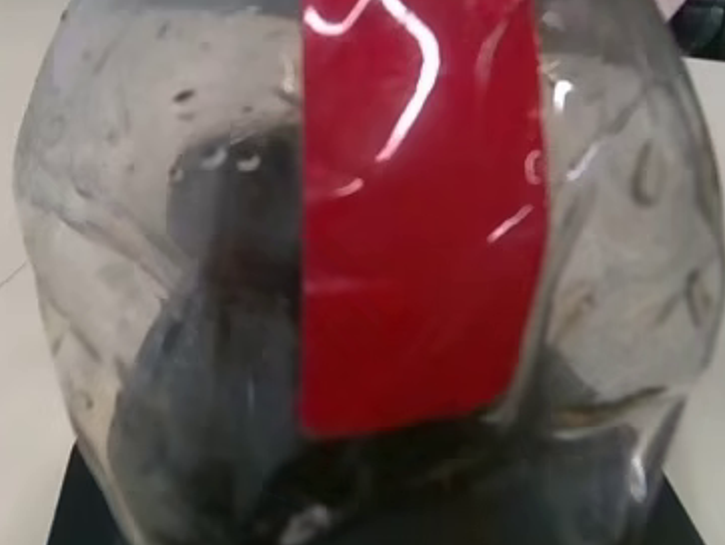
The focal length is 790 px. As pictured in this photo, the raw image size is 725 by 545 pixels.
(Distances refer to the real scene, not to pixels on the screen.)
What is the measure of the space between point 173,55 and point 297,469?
47 mm

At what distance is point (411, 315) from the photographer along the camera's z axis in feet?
0.214

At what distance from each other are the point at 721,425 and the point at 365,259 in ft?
0.915

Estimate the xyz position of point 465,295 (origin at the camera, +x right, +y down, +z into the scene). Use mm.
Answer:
(8, 2, 66)

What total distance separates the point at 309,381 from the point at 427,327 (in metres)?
0.011

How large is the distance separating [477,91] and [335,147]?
1.2 cm

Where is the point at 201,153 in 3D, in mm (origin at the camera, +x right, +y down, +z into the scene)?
(-15, -11, 71)

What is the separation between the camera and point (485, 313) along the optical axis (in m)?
0.066

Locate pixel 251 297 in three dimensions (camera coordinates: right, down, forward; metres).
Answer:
(-0.009, 0.002, 0.066)

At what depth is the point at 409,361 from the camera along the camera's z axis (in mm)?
66

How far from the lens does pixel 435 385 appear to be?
6.7 centimetres

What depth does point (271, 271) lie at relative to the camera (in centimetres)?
6.6

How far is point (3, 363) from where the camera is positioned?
0.300 metres

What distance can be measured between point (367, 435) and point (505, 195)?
2.2 centimetres

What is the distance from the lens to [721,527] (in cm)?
27.2

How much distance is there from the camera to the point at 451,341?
0.066 meters

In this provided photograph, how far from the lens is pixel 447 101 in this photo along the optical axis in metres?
0.064
